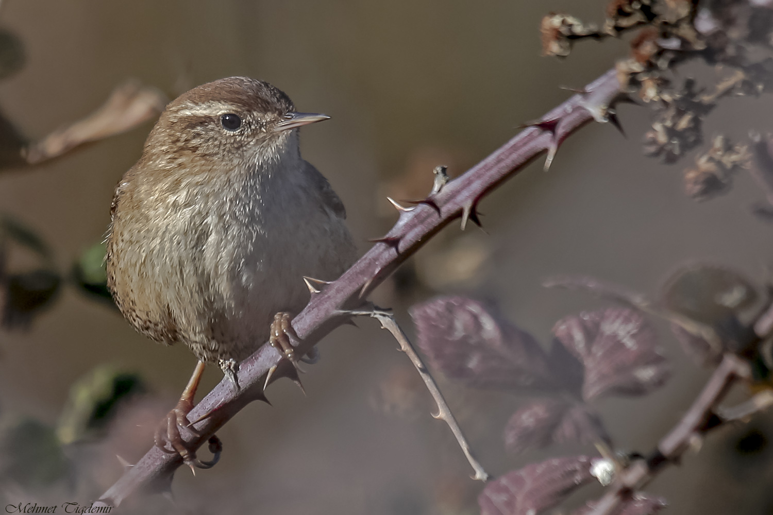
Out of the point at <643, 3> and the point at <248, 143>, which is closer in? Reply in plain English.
It looks like the point at <643, 3> is nearer.
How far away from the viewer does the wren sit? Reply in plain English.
Roughly 22.7 cm from the viewpoint.
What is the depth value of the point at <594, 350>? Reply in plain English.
It's roughly 14.2 cm from the lens.
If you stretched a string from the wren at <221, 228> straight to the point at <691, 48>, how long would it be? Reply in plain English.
I'd say 11.7 cm.
